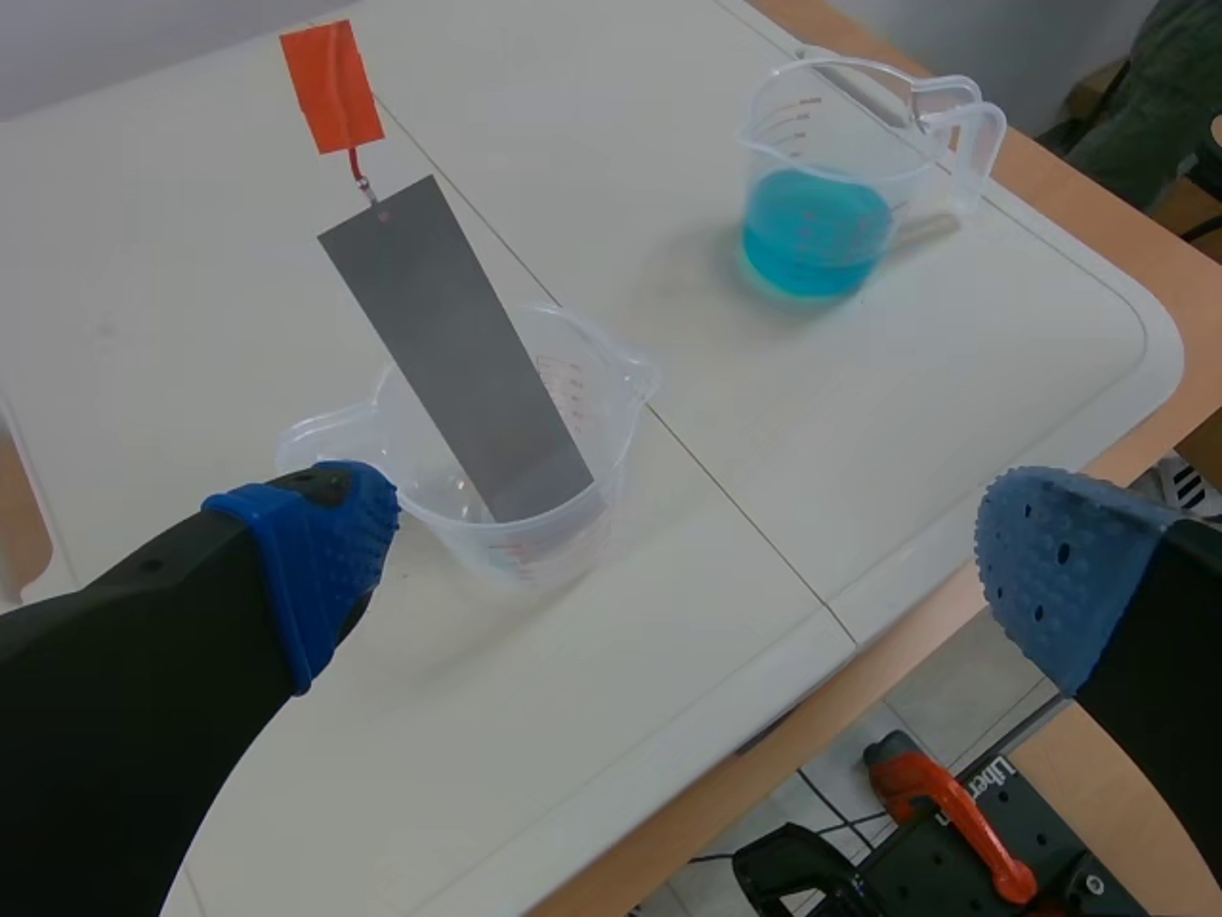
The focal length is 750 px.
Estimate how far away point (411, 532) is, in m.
0.33
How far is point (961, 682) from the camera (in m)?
1.04
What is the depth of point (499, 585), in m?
0.32
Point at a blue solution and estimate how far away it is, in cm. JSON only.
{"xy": [816, 234], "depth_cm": 36.5}
